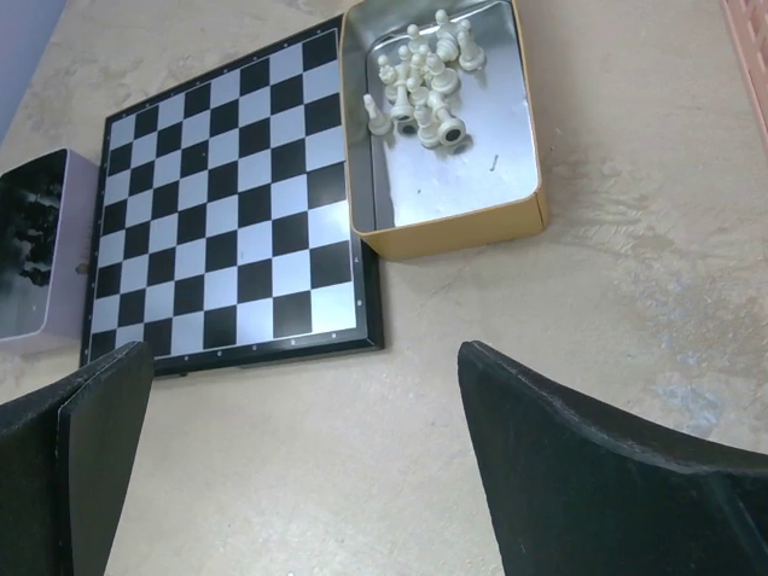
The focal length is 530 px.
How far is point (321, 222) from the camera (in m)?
0.386
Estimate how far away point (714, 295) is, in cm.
27.6
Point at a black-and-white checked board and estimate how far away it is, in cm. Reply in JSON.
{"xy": [233, 272], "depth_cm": 41.1}
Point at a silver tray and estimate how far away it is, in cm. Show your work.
Position in the image: (414, 184)
Opposite edges: (343, 119), (527, 98)
Apparent size = sqrt((527 - 343)^2 + (119 - 98)^2) = 185 px
Physical size ≈ 12.5 cm
Distance from the camera = focal length * physical size / apparent size = 530 * 12.5 / 185 = 35.8 cm
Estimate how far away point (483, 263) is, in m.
0.339
